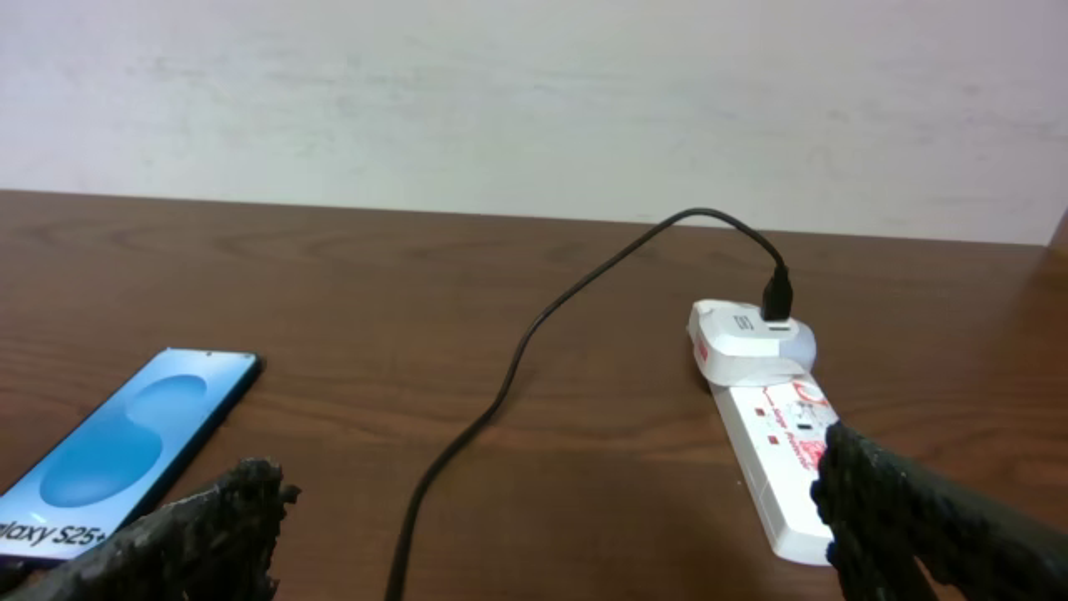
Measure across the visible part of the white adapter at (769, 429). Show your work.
Physical size ≈ 6.0 cm
Endpoints: (733, 444), (827, 406)
Size in the image = √((827 - 733)² + (444 - 406)²) = 101 px
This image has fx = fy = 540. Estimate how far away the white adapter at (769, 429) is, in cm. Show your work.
Distance = focal length · physical size / size in the image = 540 · 6.0 / 101 = 32.1 cm
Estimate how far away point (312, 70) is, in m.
0.552
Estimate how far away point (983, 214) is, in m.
0.580
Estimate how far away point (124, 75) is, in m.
0.569
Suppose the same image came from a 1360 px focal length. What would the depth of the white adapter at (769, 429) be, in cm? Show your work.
Distance = focal length · physical size / size in the image = 1360 · 6.0 / 101 = 80.8 cm
